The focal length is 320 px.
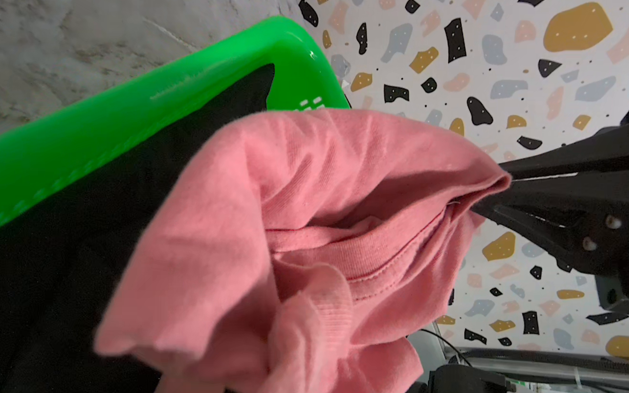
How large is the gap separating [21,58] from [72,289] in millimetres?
138

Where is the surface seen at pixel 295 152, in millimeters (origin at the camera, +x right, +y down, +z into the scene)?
(-7, -14, 111)

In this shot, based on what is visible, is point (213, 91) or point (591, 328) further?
point (591, 328)

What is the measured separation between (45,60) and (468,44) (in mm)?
522

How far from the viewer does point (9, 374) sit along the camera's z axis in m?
0.104

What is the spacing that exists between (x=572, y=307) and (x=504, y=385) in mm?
350

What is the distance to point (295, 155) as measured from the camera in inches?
4.39

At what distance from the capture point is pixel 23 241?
11.3 cm

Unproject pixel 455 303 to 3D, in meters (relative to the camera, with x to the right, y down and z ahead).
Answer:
(0.283, 0.208, 0.705)

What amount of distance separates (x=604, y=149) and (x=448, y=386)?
292mm

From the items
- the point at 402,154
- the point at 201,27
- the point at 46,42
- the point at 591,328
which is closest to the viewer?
the point at 402,154

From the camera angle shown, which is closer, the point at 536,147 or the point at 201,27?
the point at 201,27

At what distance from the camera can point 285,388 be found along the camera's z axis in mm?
68

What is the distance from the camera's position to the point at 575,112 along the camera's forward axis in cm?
50.3

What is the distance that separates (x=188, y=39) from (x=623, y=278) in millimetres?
336

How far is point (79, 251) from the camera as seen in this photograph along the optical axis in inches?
5.10

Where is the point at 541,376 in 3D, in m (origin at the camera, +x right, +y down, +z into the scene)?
(0.424, 0.321, 0.668)

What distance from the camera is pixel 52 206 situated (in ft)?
0.401

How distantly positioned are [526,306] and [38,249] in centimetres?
75.2

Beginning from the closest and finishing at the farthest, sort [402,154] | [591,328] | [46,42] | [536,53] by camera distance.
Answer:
[402,154] → [46,42] → [536,53] → [591,328]

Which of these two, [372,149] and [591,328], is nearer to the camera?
[372,149]

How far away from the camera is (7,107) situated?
157mm

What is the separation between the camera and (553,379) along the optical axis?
66.3cm
